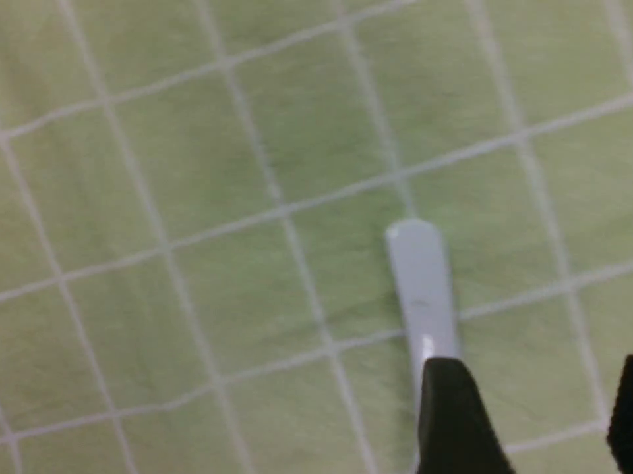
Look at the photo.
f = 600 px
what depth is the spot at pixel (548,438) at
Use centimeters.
18 cm
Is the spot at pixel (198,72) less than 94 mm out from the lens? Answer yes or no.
No
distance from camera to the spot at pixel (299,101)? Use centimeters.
18 cm
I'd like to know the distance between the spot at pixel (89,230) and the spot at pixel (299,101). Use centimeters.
8 cm
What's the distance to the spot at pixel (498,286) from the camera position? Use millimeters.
180 mm
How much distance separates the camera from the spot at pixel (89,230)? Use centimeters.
19 cm
